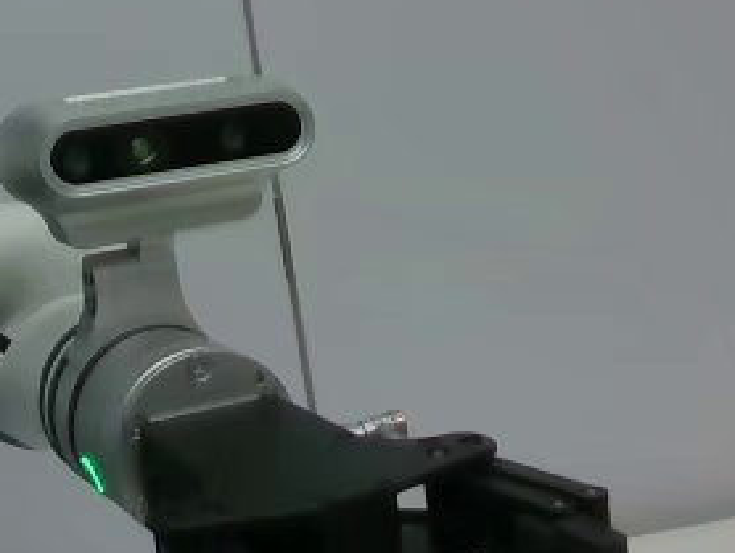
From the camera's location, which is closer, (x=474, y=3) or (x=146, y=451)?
(x=146, y=451)

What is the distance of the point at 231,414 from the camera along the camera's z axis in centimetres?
48.8

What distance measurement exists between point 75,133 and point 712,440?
1.835 ft

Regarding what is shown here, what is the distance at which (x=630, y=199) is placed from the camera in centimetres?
92.2

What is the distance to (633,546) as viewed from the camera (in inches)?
36.29

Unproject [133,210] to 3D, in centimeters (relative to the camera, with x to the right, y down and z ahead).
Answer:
(-7.3, -2.0, 49.6)

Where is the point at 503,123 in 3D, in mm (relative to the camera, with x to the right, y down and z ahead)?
(76, -86, 900)

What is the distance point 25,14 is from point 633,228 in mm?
360

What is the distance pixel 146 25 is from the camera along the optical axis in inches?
33.43

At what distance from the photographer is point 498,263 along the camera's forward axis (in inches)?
35.78

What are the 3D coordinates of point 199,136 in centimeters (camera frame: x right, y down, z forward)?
(-5.2, -4.4, 49.6)

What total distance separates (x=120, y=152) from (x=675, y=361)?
522 mm

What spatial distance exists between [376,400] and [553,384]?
10.2cm

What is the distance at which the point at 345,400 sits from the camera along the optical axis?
0.897 meters

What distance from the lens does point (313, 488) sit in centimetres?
43.9

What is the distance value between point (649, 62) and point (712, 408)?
0.200 metres

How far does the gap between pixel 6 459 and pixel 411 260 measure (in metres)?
0.245

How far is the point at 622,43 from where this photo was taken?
0.910m

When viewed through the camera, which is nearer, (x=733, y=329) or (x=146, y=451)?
(x=146, y=451)

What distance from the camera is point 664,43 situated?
91.5 cm
